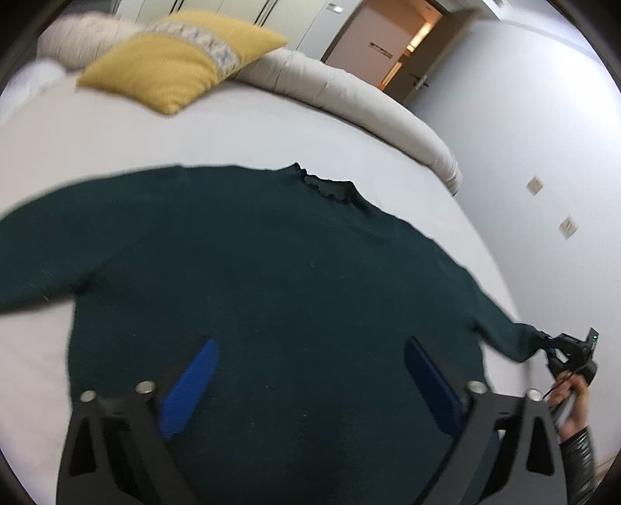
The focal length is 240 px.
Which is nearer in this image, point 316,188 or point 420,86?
point 316,188

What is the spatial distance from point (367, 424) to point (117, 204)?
0.29 m

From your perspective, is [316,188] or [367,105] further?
[367,105]

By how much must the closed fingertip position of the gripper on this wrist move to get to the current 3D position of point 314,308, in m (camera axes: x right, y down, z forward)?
(0.003, -0.001, 0.066)

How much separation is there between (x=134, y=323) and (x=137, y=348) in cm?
1.7

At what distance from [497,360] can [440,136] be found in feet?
6.21

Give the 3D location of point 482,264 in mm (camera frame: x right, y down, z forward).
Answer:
(423, -11, 477)

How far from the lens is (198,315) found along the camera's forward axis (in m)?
0.15

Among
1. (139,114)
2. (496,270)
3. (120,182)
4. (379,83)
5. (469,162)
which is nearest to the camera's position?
(120,182)

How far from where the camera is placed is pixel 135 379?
0.330 ft

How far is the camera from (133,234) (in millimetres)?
155

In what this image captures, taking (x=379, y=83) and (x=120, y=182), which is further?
(x=379, y=83)

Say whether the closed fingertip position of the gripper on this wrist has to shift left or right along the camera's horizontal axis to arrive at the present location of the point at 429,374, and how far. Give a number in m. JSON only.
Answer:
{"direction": "right", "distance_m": 0.050}

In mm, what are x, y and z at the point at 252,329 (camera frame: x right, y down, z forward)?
(-42, 43, 162)

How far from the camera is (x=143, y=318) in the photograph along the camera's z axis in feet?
0.41

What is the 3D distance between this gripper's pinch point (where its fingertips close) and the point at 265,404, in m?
0.06

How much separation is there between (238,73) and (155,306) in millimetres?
668

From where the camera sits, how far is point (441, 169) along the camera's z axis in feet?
2.43

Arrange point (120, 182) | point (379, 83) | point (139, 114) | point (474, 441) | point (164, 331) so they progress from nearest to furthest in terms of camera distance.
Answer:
point (474, 441), point (164, 331), point (120, 182), point (139, 114), point (379, 83)

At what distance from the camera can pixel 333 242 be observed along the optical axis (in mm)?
261

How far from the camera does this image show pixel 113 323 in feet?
0.37

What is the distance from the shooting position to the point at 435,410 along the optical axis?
7.3 cm

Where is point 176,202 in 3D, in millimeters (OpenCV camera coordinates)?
(-126, -62, 194)

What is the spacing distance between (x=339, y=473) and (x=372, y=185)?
44.0 centimetres

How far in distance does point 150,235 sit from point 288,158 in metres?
0.26

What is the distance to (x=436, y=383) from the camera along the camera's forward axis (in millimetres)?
77

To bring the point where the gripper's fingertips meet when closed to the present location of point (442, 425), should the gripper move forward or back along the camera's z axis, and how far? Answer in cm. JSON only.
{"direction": "back", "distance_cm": 6.5}
